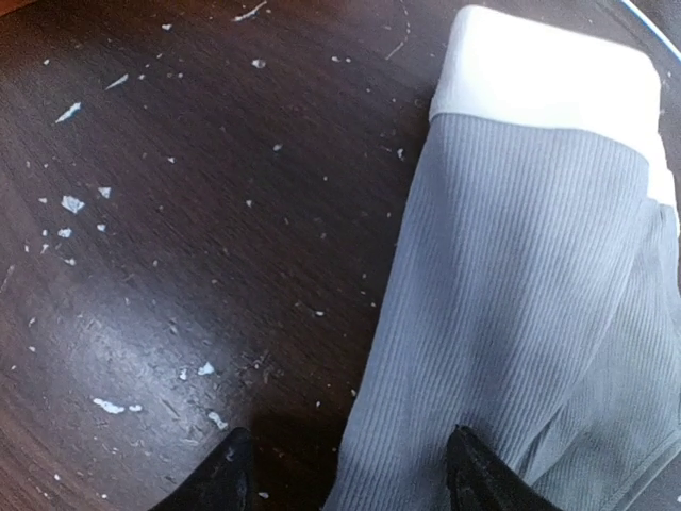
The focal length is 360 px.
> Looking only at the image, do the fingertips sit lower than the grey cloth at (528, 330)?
yes
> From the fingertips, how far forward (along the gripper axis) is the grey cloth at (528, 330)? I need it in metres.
0.007
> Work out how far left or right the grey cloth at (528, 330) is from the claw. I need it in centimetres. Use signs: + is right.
4.6
